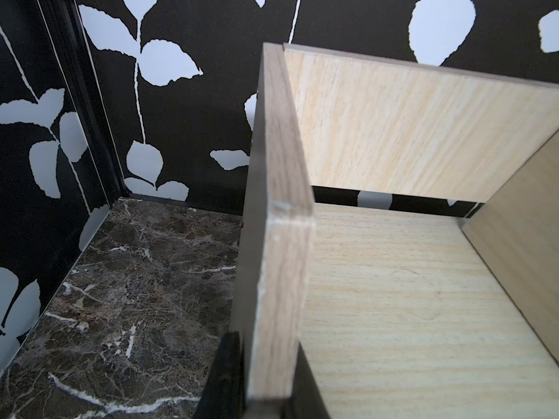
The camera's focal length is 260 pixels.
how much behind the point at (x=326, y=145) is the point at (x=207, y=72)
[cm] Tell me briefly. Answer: Estimated 20.0 cm.
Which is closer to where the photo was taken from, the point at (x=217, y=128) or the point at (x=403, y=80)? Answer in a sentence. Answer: The point at (x=403, y=80) is nearer the lens.
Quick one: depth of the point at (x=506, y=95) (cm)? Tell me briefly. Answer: Roughly 15.8 cm.
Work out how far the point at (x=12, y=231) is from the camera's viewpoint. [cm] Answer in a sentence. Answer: The point at (x=12, y=231) sits about 31.7 cm away.
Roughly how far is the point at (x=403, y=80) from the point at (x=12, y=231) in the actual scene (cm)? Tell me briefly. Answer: roughly 46.2 cm
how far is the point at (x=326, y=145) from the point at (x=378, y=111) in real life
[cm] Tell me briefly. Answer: approx 3.5 cm
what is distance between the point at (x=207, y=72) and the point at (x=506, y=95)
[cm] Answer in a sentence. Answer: That's roughly 34.4 cm.
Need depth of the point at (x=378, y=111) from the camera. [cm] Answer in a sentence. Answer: I'd estimate 16.0 cm.
